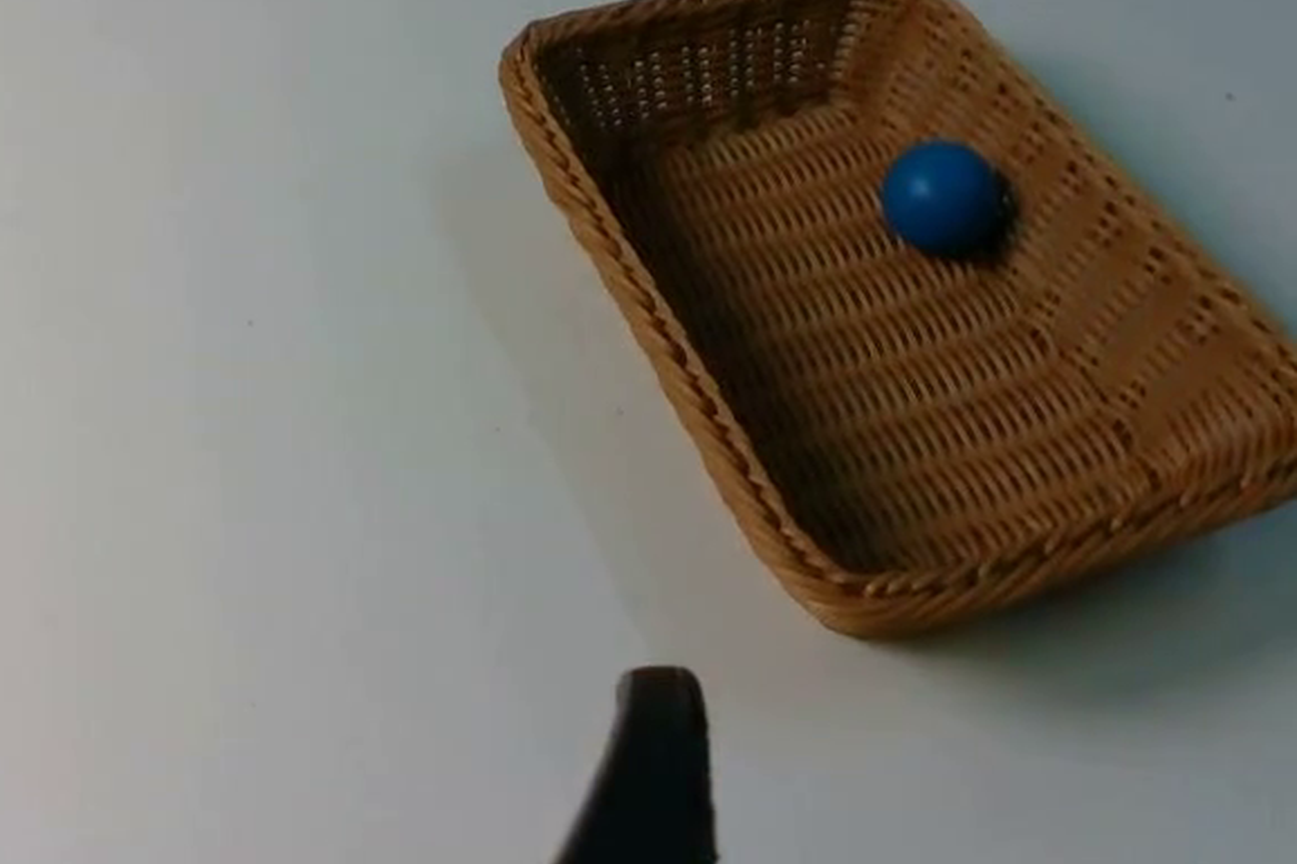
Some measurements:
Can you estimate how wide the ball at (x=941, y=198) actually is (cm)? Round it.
Close to 5 centimeters.

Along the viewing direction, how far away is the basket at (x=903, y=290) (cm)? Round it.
Depth: 54 centimeters.

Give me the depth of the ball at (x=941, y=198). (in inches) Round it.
Estimated at 21 inches.

